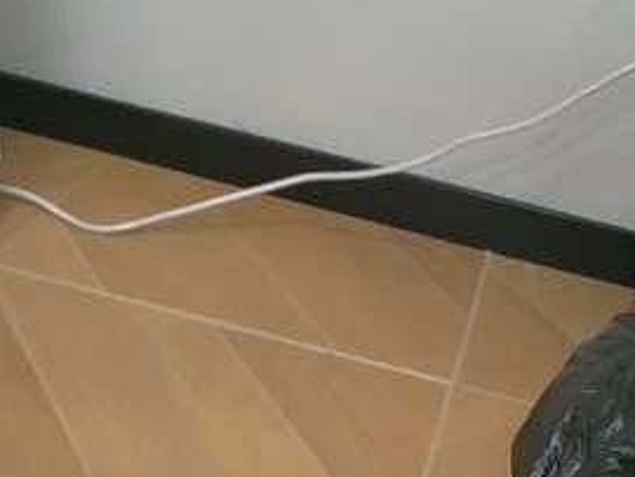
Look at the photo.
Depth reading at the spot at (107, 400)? Roughly 696mm from the viewpoint.
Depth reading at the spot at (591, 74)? Roughly 840mm from the viewpoint.
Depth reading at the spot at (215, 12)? Roughly 931mm from the viewpoint.
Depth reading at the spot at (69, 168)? Roughly 990mm from the viewpoint.
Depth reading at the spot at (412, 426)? Roughly 702mm from the viewpoint.
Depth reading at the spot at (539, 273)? Roughly 921mm from the viewpoint.
